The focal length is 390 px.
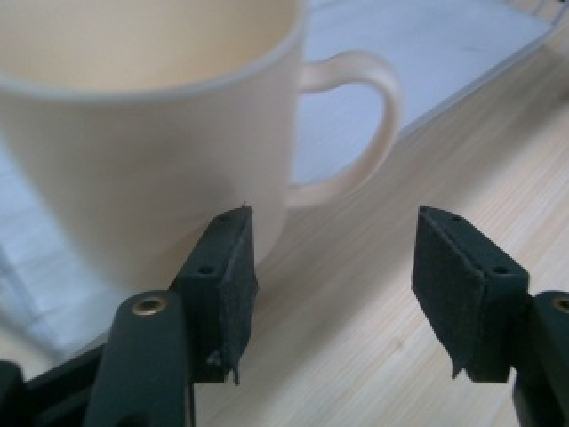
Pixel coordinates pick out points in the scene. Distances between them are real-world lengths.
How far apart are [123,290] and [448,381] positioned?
13.2 centimetres

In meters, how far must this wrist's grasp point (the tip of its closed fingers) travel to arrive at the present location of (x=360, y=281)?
0.067

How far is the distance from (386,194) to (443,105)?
0.268 ft

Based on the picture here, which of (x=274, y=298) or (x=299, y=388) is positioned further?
(x=274, y=298)

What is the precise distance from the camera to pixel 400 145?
0.227m

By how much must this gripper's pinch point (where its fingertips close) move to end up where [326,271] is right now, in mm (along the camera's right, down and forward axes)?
(5, 20, 61)

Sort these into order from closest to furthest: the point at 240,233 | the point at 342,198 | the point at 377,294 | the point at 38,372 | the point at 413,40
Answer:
the point at 240,233
the point at 38,372
the point at 377,294
the point at 342,198
the point at 413,40

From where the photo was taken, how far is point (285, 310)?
0.527 feet

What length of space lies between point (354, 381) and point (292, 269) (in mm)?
53

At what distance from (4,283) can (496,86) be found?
12.38 inches

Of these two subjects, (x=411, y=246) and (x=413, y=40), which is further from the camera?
(x=413, y=40)

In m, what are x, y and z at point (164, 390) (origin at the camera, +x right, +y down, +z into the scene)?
(-0.016, 0.023, 0.051)

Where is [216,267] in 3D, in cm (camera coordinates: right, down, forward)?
(-1.3, 1.0, 7.3)

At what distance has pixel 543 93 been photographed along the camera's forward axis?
0.274 metres

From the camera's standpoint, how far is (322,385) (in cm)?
14.4

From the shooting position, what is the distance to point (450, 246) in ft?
0.267

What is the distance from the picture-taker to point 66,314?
0.150 meters

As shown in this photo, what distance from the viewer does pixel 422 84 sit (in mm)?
239

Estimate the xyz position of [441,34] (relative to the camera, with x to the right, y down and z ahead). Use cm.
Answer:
(11.5, -13.1, 27.7)

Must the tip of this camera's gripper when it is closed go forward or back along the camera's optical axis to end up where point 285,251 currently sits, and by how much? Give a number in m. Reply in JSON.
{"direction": "forward", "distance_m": 0.065}

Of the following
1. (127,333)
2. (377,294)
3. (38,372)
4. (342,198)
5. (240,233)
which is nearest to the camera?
(127,333)

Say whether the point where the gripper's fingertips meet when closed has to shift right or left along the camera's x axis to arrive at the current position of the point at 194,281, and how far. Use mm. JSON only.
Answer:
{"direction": "left", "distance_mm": 30}

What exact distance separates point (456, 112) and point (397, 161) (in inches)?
2.69

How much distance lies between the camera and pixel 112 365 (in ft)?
0.182

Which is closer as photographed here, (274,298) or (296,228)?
(274,298)

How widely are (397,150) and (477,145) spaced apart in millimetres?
54

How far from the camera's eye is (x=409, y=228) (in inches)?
7.53
